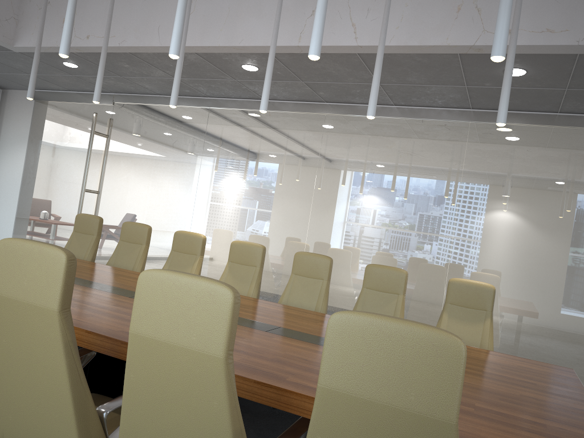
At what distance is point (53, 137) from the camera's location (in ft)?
31.0

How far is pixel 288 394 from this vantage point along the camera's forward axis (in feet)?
7.64

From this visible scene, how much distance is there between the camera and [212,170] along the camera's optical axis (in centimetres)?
803

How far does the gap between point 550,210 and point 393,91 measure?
2383mm

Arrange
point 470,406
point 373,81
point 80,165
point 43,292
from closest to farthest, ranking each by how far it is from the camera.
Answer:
point 43,292 → point 470,406 → point 373,81 → point 80,165

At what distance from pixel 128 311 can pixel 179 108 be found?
554 cm

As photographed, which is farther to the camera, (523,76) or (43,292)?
(523,76)

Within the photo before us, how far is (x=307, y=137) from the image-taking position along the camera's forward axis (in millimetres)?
7428

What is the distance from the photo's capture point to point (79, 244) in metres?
6.60

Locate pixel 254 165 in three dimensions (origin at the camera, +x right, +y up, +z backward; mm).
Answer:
(-571, 816, -7737)

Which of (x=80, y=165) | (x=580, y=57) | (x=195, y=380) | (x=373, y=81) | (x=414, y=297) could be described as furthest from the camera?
(x=80, y=165)

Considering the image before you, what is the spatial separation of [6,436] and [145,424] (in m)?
0.90

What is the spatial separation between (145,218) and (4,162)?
370 centimetres

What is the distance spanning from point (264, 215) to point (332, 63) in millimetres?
2758

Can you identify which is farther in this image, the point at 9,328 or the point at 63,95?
the point at 63,95

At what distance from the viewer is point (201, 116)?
322 inches

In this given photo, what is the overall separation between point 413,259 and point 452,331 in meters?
2.01

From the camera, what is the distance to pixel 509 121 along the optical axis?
6337 millimetres

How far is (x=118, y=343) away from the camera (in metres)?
2.73

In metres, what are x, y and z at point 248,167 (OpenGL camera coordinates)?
(-0.66, 0.79, -7.78)

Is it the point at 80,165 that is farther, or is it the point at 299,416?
the point at 80,165

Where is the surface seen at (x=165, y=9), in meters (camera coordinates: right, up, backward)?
(-1.48, 2.44, -5.90)

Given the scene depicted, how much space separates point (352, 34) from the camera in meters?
4.96
